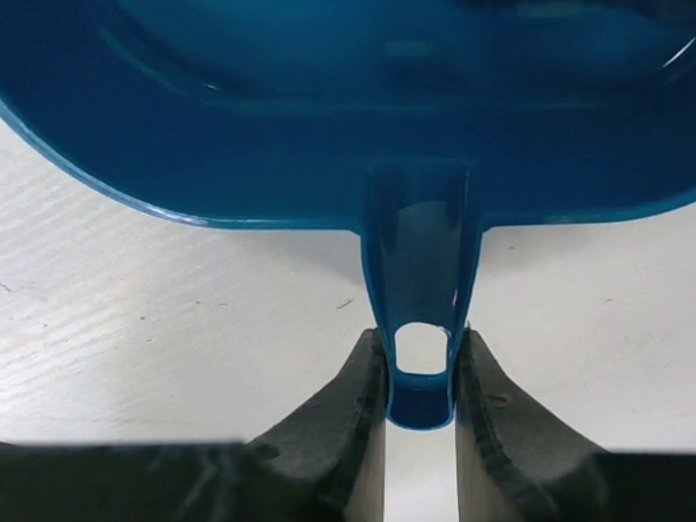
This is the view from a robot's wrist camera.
Prompt: I need to know if the surface at <632, 49> is closer than 3.9 cm to the camera. Reply YES or NO.
Response: NO

Prompt: Distance of the surface at <159, 117> from the lens, in centimetres? Just the number.
Response: 10.0

Prompt: Let me know whether the surface at <503, 245> is farther from the camera than 20 cm. Reply YES or NO.
Response: NO

